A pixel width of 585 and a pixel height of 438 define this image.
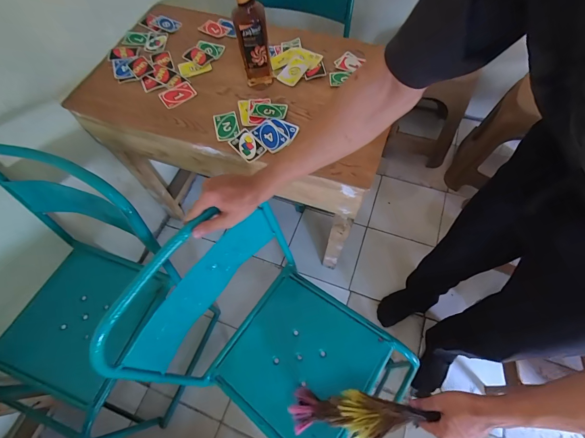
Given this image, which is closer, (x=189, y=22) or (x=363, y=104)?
(x=363, y=104)

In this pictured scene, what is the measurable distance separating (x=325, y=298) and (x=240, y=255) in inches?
10.66

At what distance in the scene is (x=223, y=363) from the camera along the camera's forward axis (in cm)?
70.4

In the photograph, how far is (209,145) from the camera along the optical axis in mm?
682

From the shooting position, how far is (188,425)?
104.6 centimetres

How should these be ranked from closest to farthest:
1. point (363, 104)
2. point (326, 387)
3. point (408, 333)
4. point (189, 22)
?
point (363, 104) → point (326, 387) → point (189, 22) → point (408, 333)

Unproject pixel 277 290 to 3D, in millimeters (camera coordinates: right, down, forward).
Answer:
(-39, 192, 774)

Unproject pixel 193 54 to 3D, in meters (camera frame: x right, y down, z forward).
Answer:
(-0.269, -0.447, 0.793)

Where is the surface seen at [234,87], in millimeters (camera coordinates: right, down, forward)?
(-150, -342, 759)

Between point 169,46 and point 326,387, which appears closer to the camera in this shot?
point 326,387

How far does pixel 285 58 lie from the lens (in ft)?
2.562

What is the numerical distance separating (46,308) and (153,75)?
0.678 metres

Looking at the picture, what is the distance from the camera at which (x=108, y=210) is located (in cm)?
68.6

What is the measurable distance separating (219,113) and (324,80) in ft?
0.919

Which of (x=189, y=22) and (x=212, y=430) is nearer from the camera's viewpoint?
(x=189, y=22)

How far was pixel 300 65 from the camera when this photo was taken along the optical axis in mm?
755

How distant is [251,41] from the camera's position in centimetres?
63.0

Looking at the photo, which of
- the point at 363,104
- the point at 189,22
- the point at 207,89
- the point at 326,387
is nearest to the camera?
the point at 363,104

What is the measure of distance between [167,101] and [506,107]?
1113mm

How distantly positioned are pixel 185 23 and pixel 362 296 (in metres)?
1.110

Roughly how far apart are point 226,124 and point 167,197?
59.3cm

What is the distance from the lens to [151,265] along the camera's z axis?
46.0 cm

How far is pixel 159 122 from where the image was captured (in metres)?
0.699
